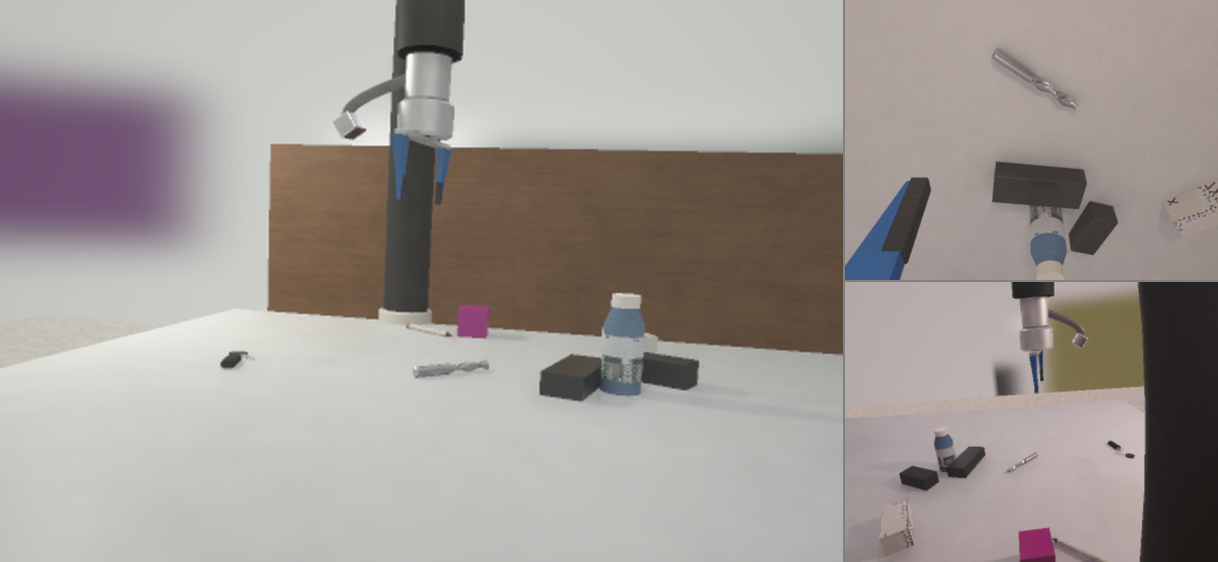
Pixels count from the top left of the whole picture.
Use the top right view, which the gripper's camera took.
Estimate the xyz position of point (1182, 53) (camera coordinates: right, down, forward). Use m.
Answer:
(0.148, -0.085, 0.281)

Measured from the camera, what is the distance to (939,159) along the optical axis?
360 mm

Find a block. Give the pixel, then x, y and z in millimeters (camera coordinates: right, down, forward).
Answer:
(1038,185), at (8, 54, 352)

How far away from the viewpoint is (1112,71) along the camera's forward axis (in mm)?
291

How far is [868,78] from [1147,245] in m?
0.457

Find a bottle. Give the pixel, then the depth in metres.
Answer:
(1048,244), 0.337 metres

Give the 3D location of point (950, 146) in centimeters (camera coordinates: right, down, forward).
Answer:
(-9.9, 0.7, 34.7)

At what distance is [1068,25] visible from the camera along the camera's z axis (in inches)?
10.31

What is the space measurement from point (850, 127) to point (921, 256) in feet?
0.854

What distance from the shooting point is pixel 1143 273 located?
0.523 m

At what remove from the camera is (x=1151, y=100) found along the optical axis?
0.313 meters

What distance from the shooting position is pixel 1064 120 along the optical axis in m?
0.326

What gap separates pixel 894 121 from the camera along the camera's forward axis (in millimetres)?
324

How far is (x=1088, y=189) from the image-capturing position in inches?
15.59
